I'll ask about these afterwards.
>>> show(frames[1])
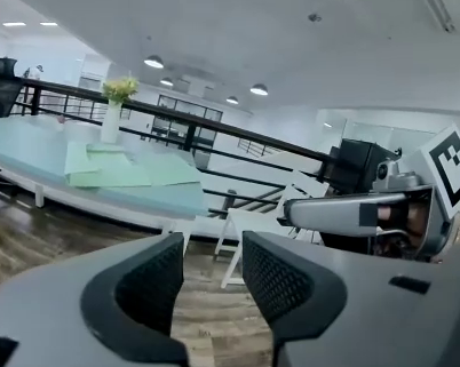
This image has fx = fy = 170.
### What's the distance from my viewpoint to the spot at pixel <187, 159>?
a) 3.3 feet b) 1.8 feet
a

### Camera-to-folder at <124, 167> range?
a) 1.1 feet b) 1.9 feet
b

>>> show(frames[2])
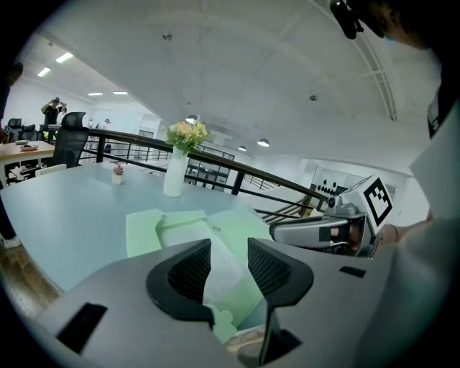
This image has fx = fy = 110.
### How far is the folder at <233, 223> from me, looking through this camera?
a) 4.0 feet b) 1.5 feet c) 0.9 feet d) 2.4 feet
b

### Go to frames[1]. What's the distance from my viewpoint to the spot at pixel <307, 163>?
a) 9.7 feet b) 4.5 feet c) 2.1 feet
a

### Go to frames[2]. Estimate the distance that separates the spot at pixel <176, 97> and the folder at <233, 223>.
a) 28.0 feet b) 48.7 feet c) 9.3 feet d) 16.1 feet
d

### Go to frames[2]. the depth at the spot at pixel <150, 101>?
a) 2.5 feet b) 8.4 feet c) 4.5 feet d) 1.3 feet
b

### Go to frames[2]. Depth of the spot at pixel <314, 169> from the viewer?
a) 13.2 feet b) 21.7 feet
a

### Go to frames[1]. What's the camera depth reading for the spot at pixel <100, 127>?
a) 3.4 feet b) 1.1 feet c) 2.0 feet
a

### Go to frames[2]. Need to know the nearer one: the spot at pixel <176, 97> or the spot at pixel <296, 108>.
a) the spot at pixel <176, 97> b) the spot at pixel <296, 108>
b

